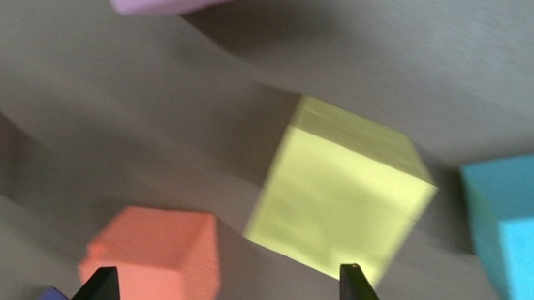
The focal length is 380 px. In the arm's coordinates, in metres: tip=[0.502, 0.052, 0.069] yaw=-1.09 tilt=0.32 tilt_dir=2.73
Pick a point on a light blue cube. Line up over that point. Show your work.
Light blue cube: at (524, 238)
Where the gripper would land: (266, 192)
Gap right in the image ≈ 0.117 m
Gap up in the image ≈ 0.021 m, ignoring height (the point only appears below the landing spot because of the viewpoint)
Image right, in the arm's axes = (cos(yaw), sin(yaw)) = (cos(-1.09), sin(-1.09)) = (0.462, -0.887)
Image up, in the arm's axes = (-sin(yaw), cos(yaw)) = (0.887, 0.462)
Move = gap right × image right + gap up × image up = 0.117 × (0.462, -0.887) + 0.021 × (0.887, 0.462) = (0.073, -0.094) m
Target = tip + move = (0.502, 0.052) + (0.073, -0.094) = (0.575, -0.042) m
Length of the move = √(0.073² + (-0.094)²) = 0.119 m
Lined up before moving (within 0.02 m)? 0.119 ≥ 0.02, so no
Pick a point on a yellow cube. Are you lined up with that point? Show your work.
Yellow cube: at (340, 200)
Where the gripper would land: (266, 192)
Gap right in the image ≈ 0.045 m
Gap up in the image ≈ 0.033 m, ignoring height (the point only appears below the landing spot because of the viewpoint)
Image right, in the arm's axes = (cos(yaw), sin(yaw)) = (cos(-1.09), sin(-1.09)) = (0.462, -0.887)
Image up, in the arm's axes = (-sin(yaw), cos(yaw)) = (0.887, 0.462)
Move = gap right × image right + gap up × image up = 0.045 × (0.462, -0.887) + 0.033 × (0.887, 0.462) = (0.050, -0.025) m
Target = tip + move = (0.502, 0.052) + (0.050, -0.025) = (0.552, 0.027) m
Length of the move = √(0.050² + (-0.025)²) = 0.056 m
Lined up (within 0.02 m)? 0.056 ≥ 0.02, so no
